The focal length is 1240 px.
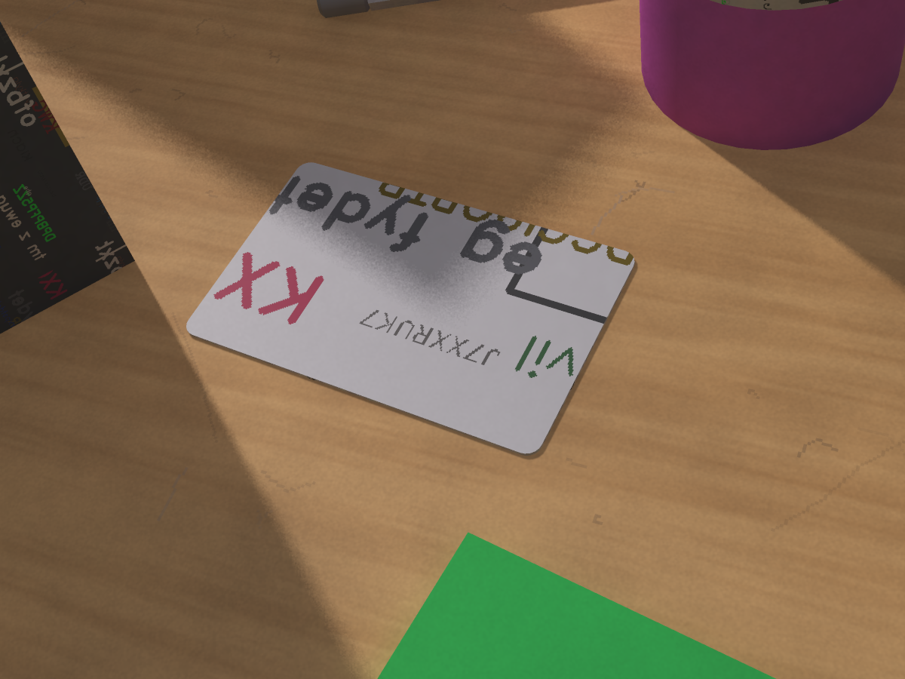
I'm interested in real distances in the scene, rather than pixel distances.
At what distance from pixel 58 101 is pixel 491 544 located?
7.00 inches

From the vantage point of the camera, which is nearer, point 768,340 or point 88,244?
point 768,340

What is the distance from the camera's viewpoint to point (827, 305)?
9.92 inches

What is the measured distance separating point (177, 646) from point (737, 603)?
103 millimetres

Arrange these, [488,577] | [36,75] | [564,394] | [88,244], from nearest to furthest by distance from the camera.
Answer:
[488,577], [564,394], [88,244], [36,75]

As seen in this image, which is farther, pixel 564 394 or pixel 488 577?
pixel 564 394

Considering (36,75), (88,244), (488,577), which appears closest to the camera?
(488,577)

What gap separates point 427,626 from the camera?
0.220 metres

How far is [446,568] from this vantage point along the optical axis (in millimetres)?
226

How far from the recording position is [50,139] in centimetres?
25.2

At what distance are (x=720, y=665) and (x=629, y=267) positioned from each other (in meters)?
0.090

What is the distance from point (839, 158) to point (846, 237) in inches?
0.89

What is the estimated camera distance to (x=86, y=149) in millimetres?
312

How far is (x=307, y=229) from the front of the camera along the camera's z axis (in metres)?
0.284

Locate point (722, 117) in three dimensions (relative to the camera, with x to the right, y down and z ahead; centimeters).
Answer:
(6.0, -4.9, 27.5)

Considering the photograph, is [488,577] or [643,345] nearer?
[488,577]

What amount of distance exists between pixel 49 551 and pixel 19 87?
3.60 inches

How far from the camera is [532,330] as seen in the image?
0.258m

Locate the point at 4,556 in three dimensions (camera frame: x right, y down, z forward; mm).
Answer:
(-89, 43, 246)

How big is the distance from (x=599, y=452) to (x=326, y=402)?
0.190ft

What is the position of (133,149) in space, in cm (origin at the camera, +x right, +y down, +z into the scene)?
(-8.0, -4.8, 31.0)

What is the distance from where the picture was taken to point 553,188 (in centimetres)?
28.1

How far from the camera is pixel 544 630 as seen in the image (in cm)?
21.6
